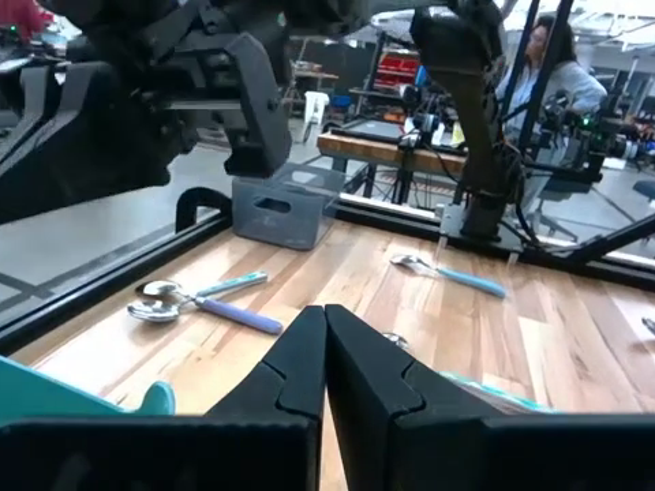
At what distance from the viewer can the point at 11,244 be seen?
238.3 cm

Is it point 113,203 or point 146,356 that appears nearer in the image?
point 146,356

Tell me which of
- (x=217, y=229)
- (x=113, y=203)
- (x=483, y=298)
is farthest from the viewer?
(x=113, y=203)

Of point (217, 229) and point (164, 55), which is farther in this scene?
point (217, 229)

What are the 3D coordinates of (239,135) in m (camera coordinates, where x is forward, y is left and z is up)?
(0.178, 0.036, 0.045)

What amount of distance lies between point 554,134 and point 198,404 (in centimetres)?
206.0

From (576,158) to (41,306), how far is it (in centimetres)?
197.3

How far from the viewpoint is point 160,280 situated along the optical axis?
18.99 inches

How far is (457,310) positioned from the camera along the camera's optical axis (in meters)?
0.53

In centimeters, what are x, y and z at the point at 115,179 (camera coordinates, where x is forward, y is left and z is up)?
(19.5, 9.8, 3.0)

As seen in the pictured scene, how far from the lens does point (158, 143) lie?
0.641 ft

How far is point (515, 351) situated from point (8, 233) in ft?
9.69

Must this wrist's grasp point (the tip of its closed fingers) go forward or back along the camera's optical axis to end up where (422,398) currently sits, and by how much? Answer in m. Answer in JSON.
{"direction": "back", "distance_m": 0.047}

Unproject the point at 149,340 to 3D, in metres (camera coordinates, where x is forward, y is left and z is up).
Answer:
(0.378, 0.158, -0.084)

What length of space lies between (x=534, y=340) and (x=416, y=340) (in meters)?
0.14

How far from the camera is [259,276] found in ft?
1.69

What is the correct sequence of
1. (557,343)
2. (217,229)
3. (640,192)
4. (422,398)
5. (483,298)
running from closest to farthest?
1. (422,398)
2. (557,343)
3. (483,298)
4. (217,229)
5. (640,192)

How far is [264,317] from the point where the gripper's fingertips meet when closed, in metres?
0.33

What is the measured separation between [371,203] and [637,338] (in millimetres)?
452

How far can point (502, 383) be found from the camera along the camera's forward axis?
411mm

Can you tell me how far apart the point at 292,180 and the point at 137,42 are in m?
0.61

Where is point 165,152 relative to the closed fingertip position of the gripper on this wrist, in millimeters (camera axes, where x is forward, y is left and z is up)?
(89, 75, 63)

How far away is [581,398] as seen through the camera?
40.9cm

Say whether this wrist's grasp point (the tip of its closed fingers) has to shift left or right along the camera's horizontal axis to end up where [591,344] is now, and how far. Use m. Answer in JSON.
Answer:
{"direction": "right", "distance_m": 0.288}

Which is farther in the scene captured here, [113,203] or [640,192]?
[640,192]

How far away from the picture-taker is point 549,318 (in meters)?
0.55

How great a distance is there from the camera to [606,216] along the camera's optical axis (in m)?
3.96
